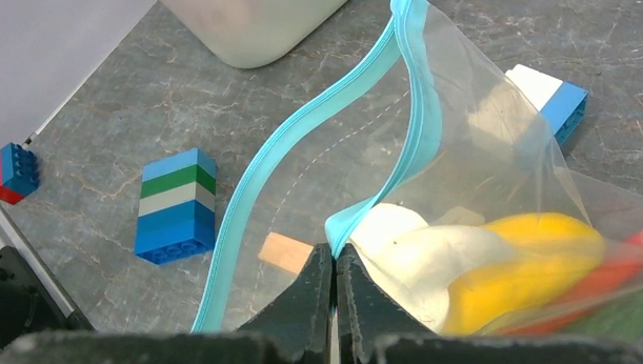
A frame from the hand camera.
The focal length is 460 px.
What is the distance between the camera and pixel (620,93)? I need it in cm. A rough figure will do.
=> 34 cm.
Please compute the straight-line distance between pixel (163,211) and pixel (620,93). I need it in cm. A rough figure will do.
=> 39 cm.
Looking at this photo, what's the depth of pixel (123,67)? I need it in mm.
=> 617 mm.
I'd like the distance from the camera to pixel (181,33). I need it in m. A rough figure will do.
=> 0.60 m.
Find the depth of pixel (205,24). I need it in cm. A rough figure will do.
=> 44 cm.
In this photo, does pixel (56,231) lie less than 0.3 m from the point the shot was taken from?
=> No.
